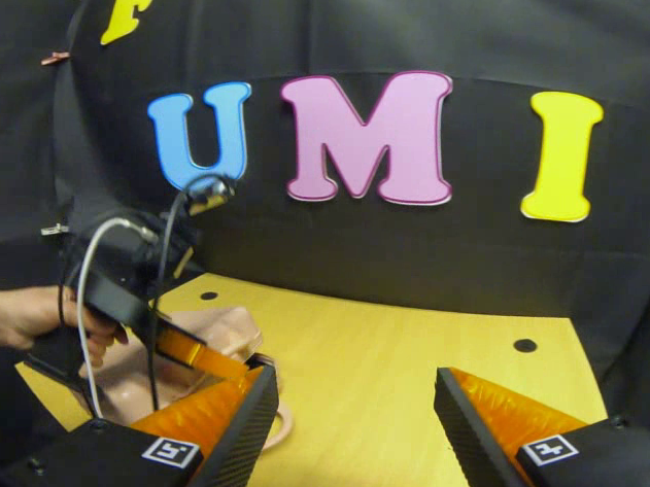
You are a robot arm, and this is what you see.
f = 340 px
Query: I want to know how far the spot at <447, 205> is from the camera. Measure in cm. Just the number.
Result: 64.9
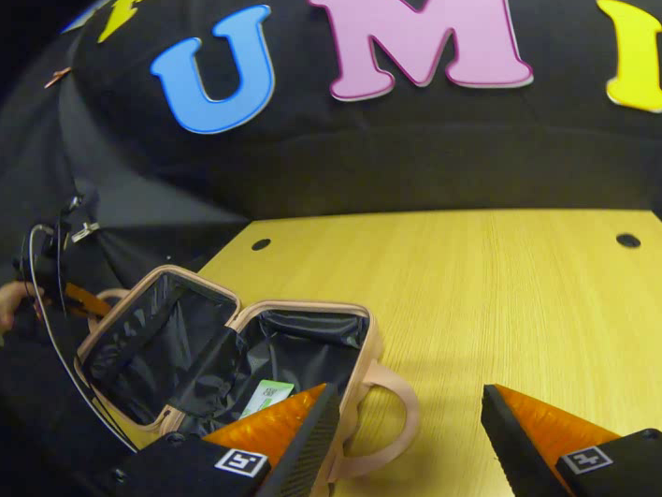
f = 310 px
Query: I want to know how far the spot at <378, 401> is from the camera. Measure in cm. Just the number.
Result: 31.4
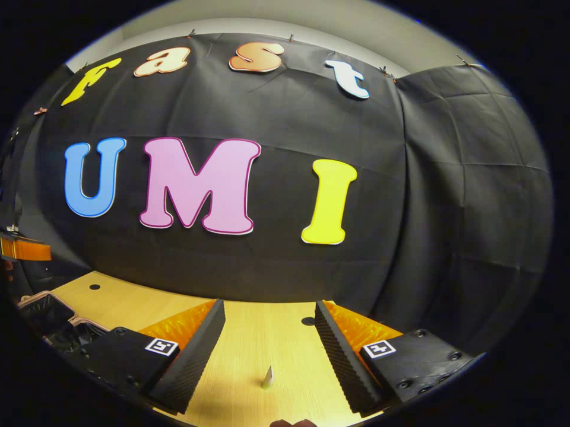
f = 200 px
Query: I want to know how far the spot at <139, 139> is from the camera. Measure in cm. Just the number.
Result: 40.7
